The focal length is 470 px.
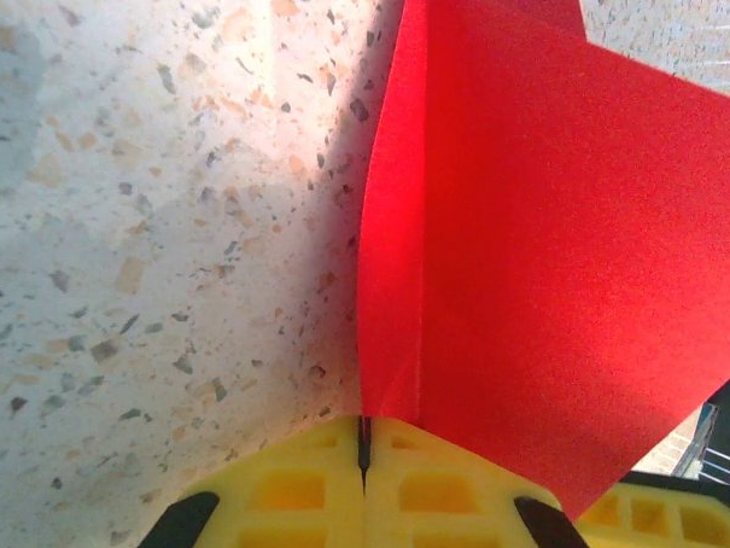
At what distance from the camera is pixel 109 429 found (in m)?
0.07

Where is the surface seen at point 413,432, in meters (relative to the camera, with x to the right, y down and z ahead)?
(0.008, 0.028, 0.082)

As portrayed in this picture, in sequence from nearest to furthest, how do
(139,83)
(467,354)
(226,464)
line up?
(139,83)
(226,464)
(467,354)

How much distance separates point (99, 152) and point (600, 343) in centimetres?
9.6

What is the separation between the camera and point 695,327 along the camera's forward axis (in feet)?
0.30

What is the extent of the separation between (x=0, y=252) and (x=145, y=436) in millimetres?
35

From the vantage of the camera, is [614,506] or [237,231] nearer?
[237,231]

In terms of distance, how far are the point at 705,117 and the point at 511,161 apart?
32 mm

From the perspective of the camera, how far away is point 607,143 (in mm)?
84

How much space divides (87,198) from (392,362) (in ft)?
0.23

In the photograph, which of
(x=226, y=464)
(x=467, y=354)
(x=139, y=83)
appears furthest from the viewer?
(x=467, y=354)

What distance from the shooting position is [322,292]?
9.2cm

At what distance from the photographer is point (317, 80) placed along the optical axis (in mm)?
79

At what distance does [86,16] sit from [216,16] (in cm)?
1.7

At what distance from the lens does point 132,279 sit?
0.07 metres

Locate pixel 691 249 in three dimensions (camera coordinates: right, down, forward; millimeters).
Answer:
(60, -5, 86)

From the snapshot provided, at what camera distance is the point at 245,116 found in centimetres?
7.2

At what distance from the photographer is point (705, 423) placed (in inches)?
21.46

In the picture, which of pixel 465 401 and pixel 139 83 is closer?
pixel 139 83

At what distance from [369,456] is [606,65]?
3.02 inches

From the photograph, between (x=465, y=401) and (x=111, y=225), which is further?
(x=465, y=401)

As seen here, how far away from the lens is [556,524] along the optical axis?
58mm

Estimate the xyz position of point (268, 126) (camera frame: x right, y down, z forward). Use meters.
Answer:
(-0.016, -0.024, 0.075)
